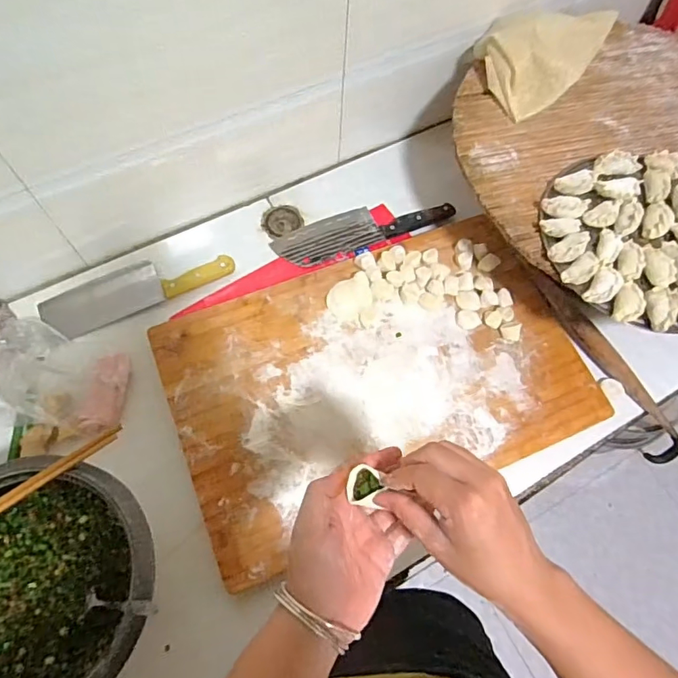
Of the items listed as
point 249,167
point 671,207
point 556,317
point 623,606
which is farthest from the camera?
point 623,606

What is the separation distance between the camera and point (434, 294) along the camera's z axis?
74.6 cm

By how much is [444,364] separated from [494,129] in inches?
13.52

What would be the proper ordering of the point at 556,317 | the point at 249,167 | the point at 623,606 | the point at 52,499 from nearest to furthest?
1. the point at 52,499
2. the point at 556,317
3. the point at 249,167
4. the point at 623,606

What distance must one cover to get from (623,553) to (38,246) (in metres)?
1.49

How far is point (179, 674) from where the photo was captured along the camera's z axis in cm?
58.5

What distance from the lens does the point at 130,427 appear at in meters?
0.67

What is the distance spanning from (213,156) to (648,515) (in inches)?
56.40

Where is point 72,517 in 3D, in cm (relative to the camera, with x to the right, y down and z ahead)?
(-30.1, 20.1, 55.7)

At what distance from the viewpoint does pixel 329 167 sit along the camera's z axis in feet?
2.88

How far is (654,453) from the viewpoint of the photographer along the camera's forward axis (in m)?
1.20

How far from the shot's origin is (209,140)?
787 millimetres

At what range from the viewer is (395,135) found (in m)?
0.87

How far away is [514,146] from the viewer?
2.264ft

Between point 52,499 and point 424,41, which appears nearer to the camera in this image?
point 52,499

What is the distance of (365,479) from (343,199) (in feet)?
1.95

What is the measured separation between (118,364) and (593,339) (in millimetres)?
694

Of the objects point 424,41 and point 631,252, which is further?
point 424,41

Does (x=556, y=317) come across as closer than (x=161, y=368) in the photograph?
No

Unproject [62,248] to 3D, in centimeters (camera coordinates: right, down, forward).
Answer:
(-40.0, -13.2, 71.5)

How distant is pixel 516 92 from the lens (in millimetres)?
702

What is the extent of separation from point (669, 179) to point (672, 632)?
117.8 centimetres

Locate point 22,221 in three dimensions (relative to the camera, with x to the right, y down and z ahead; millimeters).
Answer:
(-445, -166, 693)
